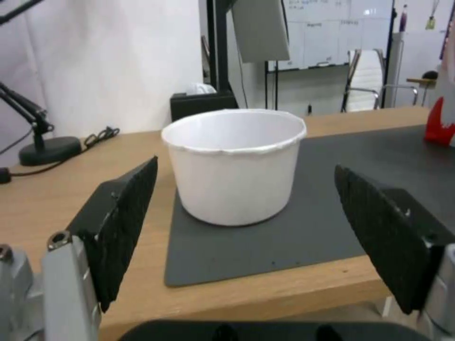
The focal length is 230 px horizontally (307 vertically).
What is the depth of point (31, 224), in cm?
35.9
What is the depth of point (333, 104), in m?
3.211
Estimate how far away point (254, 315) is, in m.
0.235
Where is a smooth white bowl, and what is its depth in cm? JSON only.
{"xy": [234, 157], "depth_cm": 27.1}
